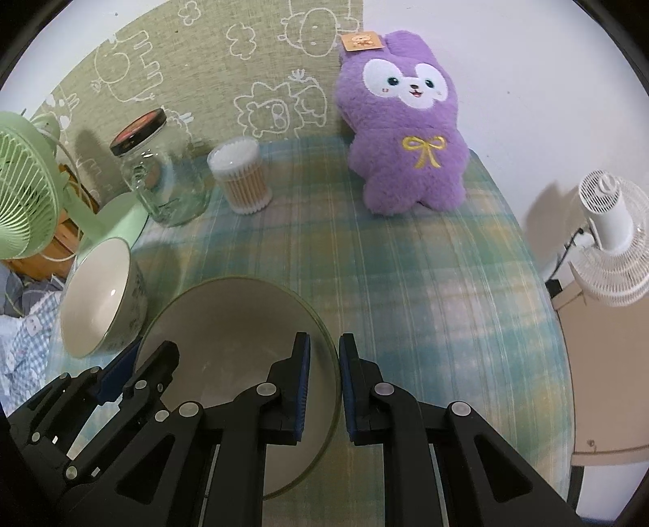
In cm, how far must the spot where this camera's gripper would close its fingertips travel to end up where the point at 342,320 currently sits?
7.4

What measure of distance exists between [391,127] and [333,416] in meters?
0.23

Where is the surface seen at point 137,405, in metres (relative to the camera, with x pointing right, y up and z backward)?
(-0.080, -0.055, -0.075)

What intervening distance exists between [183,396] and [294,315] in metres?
0.10

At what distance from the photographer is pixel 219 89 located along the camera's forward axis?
238 mm

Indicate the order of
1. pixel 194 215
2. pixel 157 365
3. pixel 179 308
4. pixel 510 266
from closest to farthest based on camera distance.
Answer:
pixel 157 365, pixel 179 308, pixel 510 266, pixel 194 215

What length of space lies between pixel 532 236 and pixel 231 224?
0.76m

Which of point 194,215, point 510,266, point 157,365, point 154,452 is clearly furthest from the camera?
point 194,215

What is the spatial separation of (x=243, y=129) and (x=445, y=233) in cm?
30.0

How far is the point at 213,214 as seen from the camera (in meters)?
0.28

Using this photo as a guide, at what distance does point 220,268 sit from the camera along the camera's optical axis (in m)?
0.24

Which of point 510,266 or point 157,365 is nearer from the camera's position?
point 157,365

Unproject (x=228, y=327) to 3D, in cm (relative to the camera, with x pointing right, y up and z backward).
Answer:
(-6.2, -3.3, -15.3)

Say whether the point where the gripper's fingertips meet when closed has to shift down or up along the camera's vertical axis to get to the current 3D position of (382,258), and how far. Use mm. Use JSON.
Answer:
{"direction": "up", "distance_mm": 55}

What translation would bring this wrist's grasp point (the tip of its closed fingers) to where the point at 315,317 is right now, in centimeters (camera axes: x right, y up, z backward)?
(-0.5, 1.7, 0.8)

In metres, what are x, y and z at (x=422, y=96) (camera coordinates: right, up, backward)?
(0.093, 0.169, -0.175)

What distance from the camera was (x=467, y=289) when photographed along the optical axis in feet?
0.67

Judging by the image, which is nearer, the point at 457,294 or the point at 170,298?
the point at 457,294

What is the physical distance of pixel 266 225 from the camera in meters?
0.26

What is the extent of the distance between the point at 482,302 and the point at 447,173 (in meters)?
0.13

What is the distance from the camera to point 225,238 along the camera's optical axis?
0.841ft

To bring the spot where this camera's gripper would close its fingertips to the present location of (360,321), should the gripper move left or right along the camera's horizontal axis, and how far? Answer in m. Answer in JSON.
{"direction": "right", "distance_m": 0.029}

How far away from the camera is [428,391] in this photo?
0.549 feet

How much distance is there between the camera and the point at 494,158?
332mm

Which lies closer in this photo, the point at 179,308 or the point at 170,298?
the point at 179,308

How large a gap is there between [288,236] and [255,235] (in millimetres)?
37

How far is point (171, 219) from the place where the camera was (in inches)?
10.34
